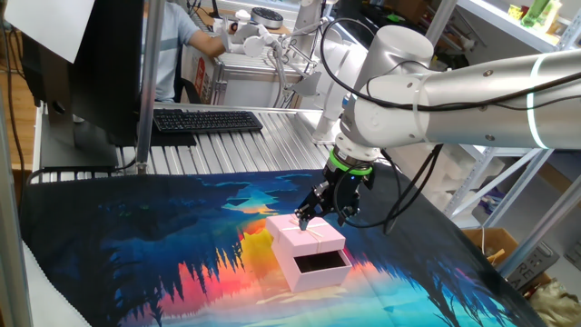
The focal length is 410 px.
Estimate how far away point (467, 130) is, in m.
0.466
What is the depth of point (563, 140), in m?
0.401
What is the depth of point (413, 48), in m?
0.626
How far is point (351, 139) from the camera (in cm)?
74.6
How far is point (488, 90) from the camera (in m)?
0.436
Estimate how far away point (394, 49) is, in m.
0.636
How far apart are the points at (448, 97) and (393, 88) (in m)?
0.077
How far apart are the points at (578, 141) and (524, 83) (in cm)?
7.4
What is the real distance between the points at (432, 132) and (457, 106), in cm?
4.8
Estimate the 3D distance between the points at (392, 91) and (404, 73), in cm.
9.6
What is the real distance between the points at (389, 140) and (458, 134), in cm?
9.3
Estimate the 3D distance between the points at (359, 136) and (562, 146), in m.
0.357
